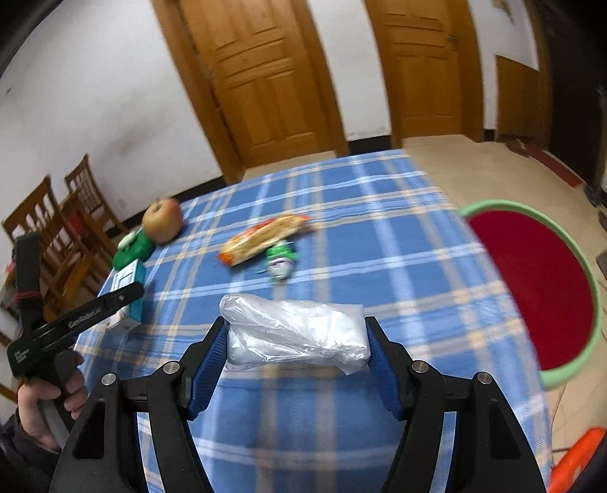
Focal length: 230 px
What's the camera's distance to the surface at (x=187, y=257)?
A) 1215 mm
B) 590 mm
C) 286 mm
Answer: C
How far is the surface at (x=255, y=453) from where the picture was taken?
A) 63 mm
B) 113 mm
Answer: B
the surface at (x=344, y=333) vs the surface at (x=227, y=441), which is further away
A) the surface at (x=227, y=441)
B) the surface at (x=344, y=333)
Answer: A
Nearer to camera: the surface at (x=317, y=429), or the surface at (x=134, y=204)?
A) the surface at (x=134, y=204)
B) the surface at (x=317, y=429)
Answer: B
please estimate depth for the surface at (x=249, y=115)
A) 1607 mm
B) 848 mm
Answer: A
